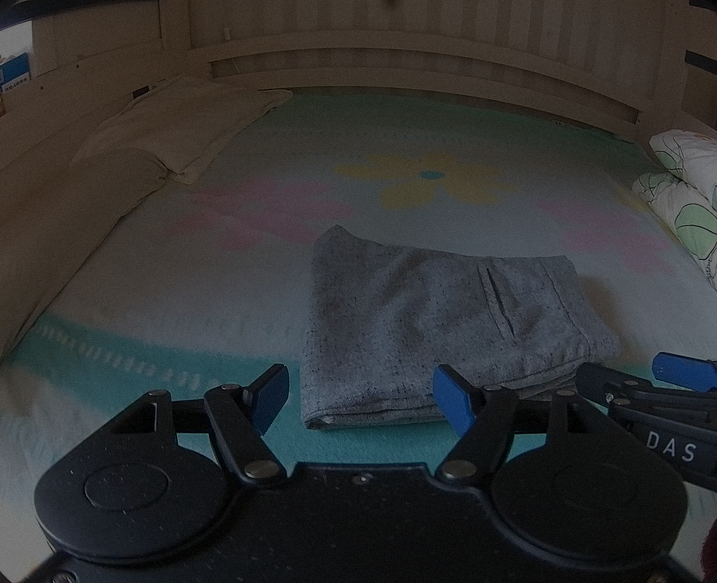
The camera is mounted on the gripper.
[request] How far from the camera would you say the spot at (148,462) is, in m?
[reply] 0.055 m
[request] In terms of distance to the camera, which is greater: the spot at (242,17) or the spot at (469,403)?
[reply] the spot at (242,17)
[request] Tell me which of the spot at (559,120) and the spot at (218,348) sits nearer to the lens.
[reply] the spot at (218,348)
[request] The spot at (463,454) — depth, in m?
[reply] 0.066 m
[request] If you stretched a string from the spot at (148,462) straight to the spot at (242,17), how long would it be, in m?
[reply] 1.244 m
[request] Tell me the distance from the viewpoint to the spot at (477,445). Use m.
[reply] 0.069 m
